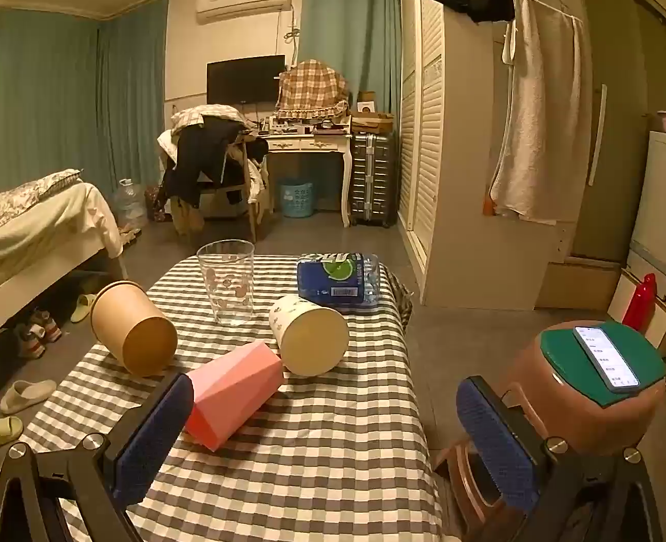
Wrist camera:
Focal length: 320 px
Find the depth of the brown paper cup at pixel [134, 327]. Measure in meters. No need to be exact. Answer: 0.26 m
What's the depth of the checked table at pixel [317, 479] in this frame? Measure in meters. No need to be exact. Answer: 0.20 m
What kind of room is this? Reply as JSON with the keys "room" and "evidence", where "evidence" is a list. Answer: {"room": "bedroom", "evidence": ["bed", "desk", "curtains"]}
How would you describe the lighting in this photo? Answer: Warm, slightly dim indoor light
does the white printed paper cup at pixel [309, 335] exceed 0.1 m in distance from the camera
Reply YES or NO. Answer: YES
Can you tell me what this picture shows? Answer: A two-jawed gripper faces a cloth-covered table holding several cups, a bottle on its side and a pink angular object, with a bed, a desk and a suitcase in the room behind.
